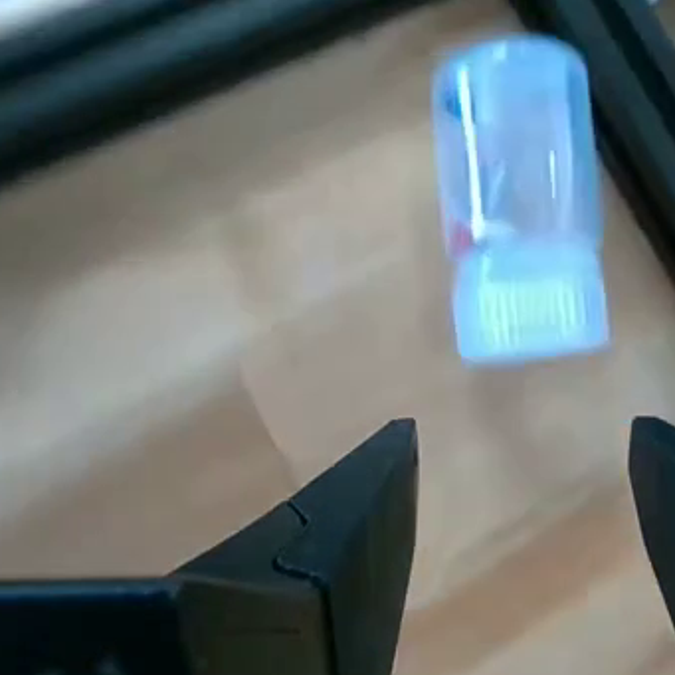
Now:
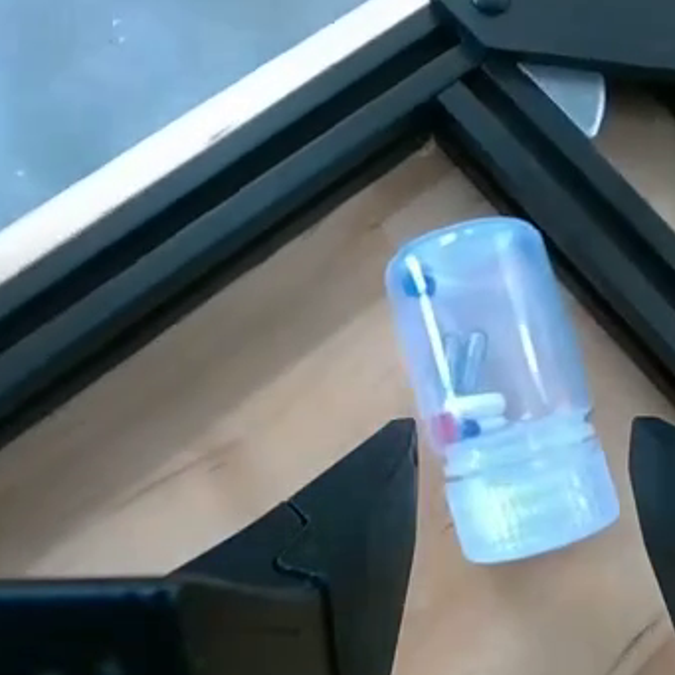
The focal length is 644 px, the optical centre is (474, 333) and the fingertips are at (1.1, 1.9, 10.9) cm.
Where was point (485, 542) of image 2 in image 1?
[482, 341]
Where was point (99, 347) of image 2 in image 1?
[136, 104]
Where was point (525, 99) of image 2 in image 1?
out of view
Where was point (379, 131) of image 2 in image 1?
out of view
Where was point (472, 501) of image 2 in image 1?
[475, 299]
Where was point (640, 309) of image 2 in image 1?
[667, 175]
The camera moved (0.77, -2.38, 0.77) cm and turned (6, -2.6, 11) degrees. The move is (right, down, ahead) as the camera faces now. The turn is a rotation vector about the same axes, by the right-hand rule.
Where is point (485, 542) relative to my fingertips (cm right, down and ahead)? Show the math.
Same point in image 1: (482, 341)
Lens distortion: small
Without the rotation = (482, 341) rotated by (-6, 2.6, -11) degrees = (519, 404)
Shift in y = 404 - 542 = -138 px
Pixels from centre = 404 - 333 = 71 px
Depth = (focal length * move down - pixels from centre * move ahead) / shift = (644 * (-2.38) - 71 * 0.77) / (-138) = (-1532.72 - 54.67) / (-138) = -1587.39 / (-138) = 11.5 cm
Right of the camera = (x - centre x) * depth / focal length = (485 - 474) * 11.5 / 644 = 0.2 cm
Down from the camera = (y - centre y) * depth / focal length = (542 - 333) * 11.5 / 644 = 3.7 cm
From the fingertips = (right, down, depth) - fingertips = (0.2, 3.7, 11.5) - (1.1, 1.9, 10.9) = (-0.9, 1.8, 0.6) cm
Between the fingers? no
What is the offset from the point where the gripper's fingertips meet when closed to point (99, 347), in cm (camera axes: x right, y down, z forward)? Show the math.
Same point in image 1: (136, 104)
Lens distortion: small
Without the rotation = (136, 104) rotated by (-6, 2.6, -11) degrees = (151, 243)
Shift in y = 243 - 347 = -104 px
Pixels from centre = 243 - 333 = -90 px
Depth = (focal length * move down - pixels from centre * move ahead) / shift = (644 * (-2.38) - (-90) * 0.77) / (-104) = (-1532.72 - (-69.3)) / (-104) = -1463.42 / (-104) = 14.1 cm
Right of the camera = (x - centre x) * depth / focal length = (99 - 474) * 14.1 / 644 = -8.2 cm
Down from the camera = (y - centre y) * depth / focal length = (347 - 333) * 14.1 / 644 = 0.3 cm
From the fingertips = (right, down, depth) - fingertips = (-8.2, 0.3, 14.1) - (1.1, 1.9, 10.9) = (-9.3, -1.6, 3.2) cm
Between the fingers? no
